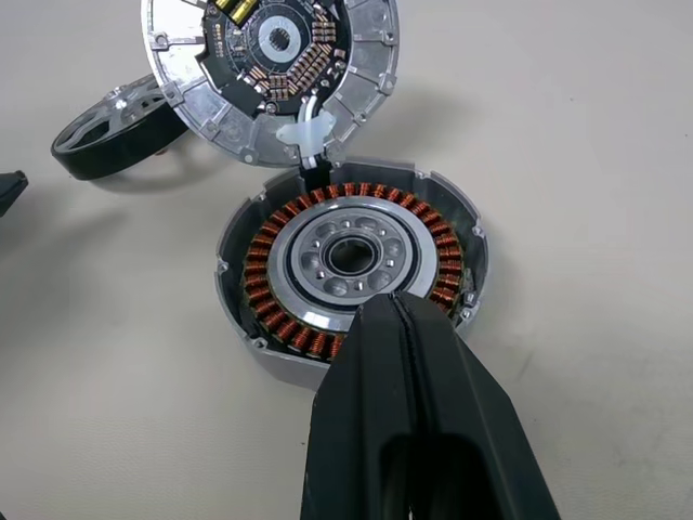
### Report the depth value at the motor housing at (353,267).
152 mm.

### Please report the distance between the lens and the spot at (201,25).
147 mm.

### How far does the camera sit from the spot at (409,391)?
65 mm.

